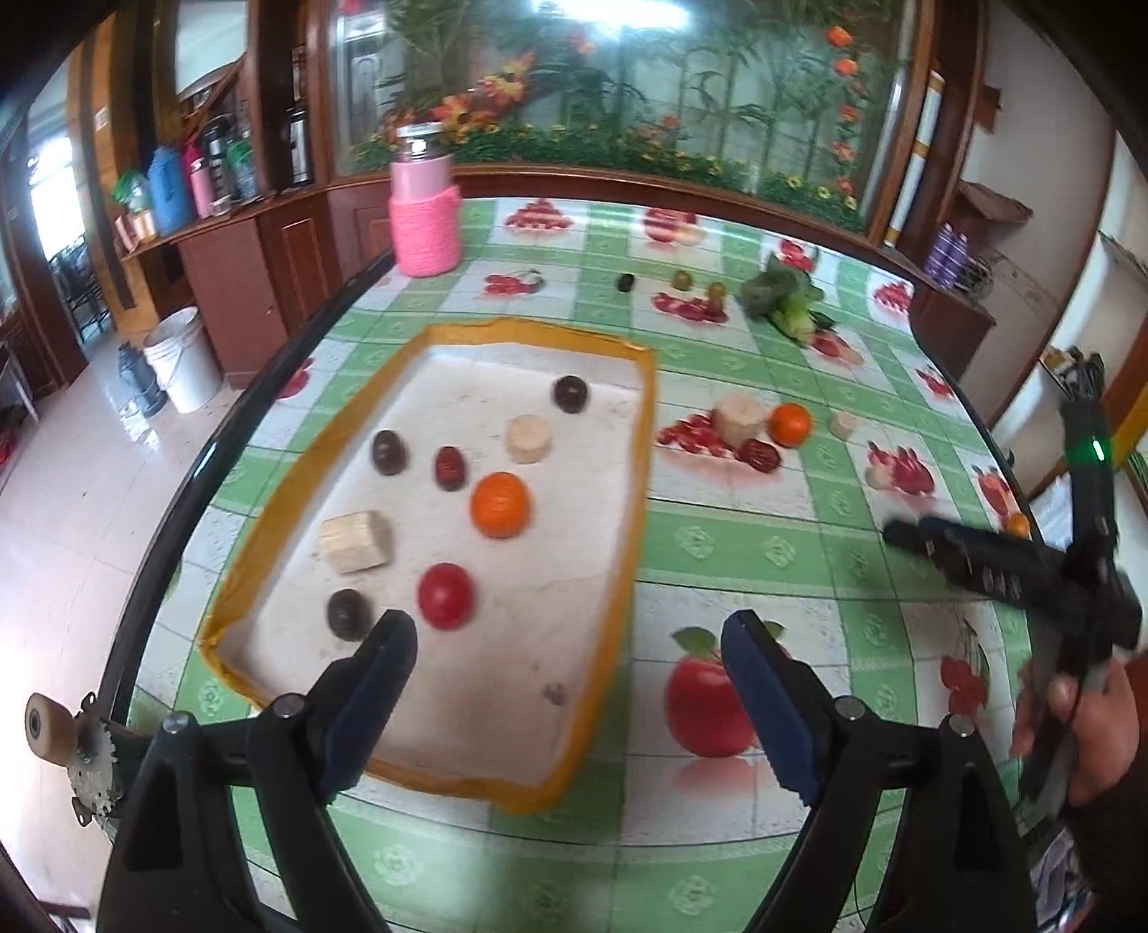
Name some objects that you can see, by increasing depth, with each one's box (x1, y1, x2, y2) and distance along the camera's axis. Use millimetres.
white tray: [202, 319, 654, 811]; 187 mm
red round fruit: [664, 657, 755, 758]; 193 mm
red round fruit: [417, 563, 474, 630]; 197 mm
wooden block: [319, 511, 392, 574]; 206 mm
orange fruit: [471, 472, 532, 538]; 229 mm
beige cylindrical piece: [506, 415, 552, 464]; 277 mm
wooden block: [715, 394, 768, 450]; 292 mm
orange fruit: [768, 403, 813, 448]; 300 mm
red round fruit: [738, 439, 781, 474]; 305 mm
pink bottle: [389, 123, 462, 277]; 377 mm

